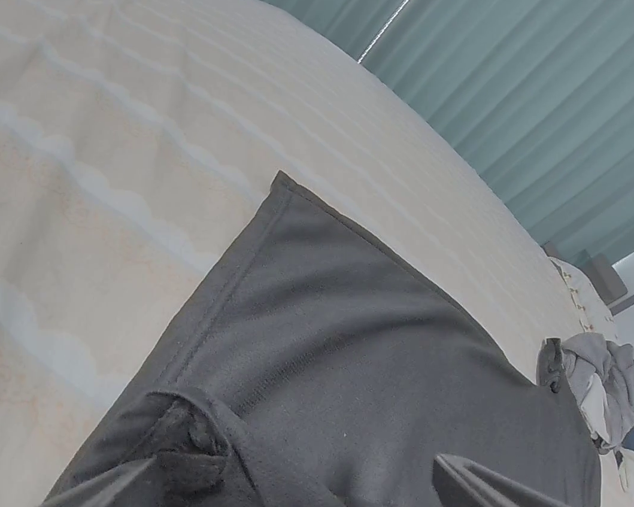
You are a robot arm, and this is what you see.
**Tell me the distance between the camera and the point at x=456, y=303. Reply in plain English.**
The range from the camera to the point at x=456, y=303 is 280 mm.

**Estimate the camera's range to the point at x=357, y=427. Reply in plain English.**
The point at x=357, y=427 sits 138 mm from the camera.

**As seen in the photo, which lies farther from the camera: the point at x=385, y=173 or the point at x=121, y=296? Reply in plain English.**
Between the point at x=121, y=296 and the point at x=385, y=173, the one that lies farther from the camera is the point at x=385, y=173.

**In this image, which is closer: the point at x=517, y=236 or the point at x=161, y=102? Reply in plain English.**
Of the point at x=161, y=102 and the point at x=517, y=236, the one nearer the lens is the point at x=161, y=102.

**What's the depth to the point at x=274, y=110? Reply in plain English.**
The point at x=274, y=110 appears at a camera distance of 319 mm.

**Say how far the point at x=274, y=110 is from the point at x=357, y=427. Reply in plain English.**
Going straight from the point at x=274, y=110 to the point at x=357, y=427 covers 305 mm.

